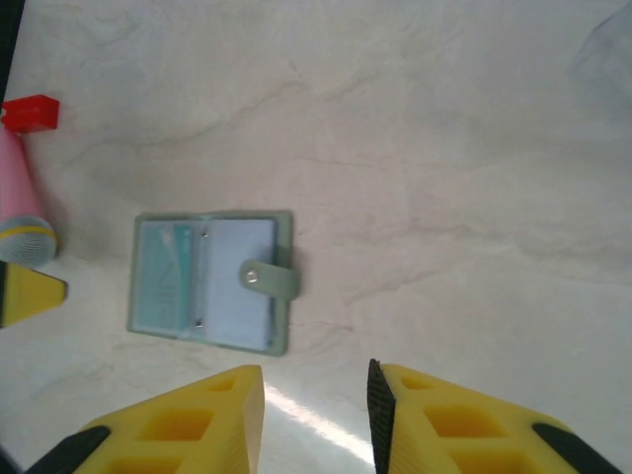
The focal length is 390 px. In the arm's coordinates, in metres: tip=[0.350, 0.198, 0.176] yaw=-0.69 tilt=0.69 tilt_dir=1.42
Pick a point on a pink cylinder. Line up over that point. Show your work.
Pink cylinder: at (20, 206)
Spot straight below the gripper: (420, 323)
Gap right in the image ≈ -0.383 m
Gap up in the image ≈ 0.105 m
Image right, in the arm's axes = (cos(yaw), sin(yaw)) = (cos(-0.69), sin(-0.69)) = (0.771, -0.637)
Image up, in the arm's axes = (-sin(yaw), cos(yaw)) = (0.637, 0.771)
Move = gap right × image right + gap up × image up = -0.383 × (0.771, -0.637) + 0.105 × (0.637, 0.771) = (-0.228, 0.325) m
Target = tip + move = (0.350, 0.198) + (-0.228, 0.325) = (0.122, 0.523) m
Length of the move = √((-0.228)² + 0.325²) = 0.397 m
Already lined up (within 0.02 m)? 0.397 ≥ 0.02, so no
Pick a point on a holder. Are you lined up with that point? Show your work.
Holder: at (212, 281)
Spot straight below the gripper: (420, 323)
Gap right in the image ≈ -0.155 m
Gap up in the image ≈ 0.028 m
Image right, in the arm's axes = (cos(yaw), sin(yaw)) = (cos(-0.69), sin(-0.69)) = (0.771, -0.637)
Image up, in the arm's axes = (-sin(yaw), cos(yaw)) = (0.637, 0.771)
Move = gap right × image right + gap up × image up = -0.155 × (0.771, -0.637) + 0.028 × (0.637, 0.771) = (-0.102, 0.120) m
Target = tip + move = (0.350, 0.198) + (-0.102, 0.120) = (0.248, 0.318) m
Length of the move = √((-0.102)² + 0.120²) = 0.157 m
Lined up (within 0.02 m)? 0.157 ≥ 0.02, so no
